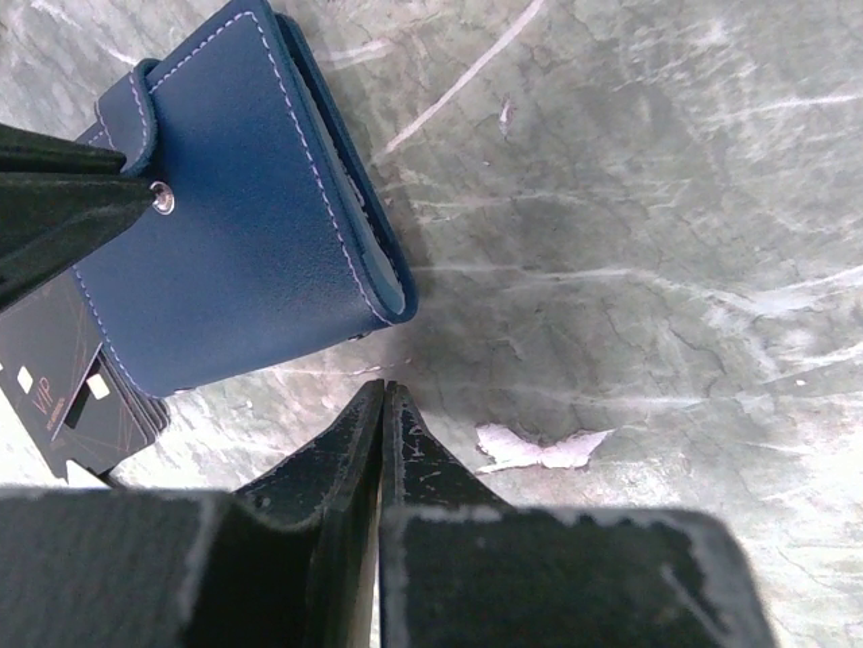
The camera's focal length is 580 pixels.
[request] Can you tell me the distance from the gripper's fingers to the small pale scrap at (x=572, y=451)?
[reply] 4.7 centimetres
